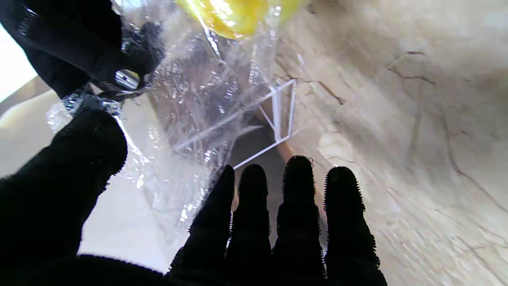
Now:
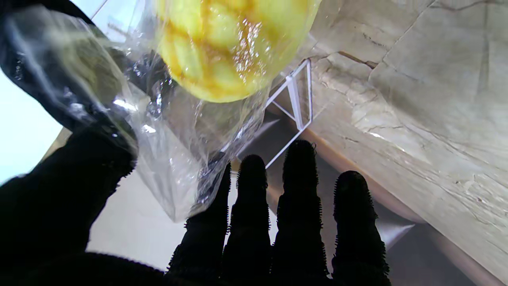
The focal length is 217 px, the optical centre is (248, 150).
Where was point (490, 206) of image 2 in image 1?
[407, 250]
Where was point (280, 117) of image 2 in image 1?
[264, 124]
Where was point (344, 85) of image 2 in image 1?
[318, 112]
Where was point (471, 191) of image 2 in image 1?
[396, 234]
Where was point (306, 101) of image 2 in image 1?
[288, 117]
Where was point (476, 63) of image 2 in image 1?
[410, 125]
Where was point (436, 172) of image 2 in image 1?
[374, 210]
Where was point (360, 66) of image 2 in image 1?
[332, 100]
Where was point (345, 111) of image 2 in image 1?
[316, 135]
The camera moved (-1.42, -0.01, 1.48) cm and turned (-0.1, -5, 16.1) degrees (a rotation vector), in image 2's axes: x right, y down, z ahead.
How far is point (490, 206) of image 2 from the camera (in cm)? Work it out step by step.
In image 1: (407, 250)
Lens distortion: too large to triangulate
Estimated depth: about 20.3 cm
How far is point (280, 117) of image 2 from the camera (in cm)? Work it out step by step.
In image 1: (264, 124)
Lens distortion: small
Without the rotation = (264, 124) rotated by (0.1, 5, -16.1) degrees = (275, 117)
Parallax in x = 275 - 280 = -5 px, too small to triangulate
Estimated depth: about 62.2 cm
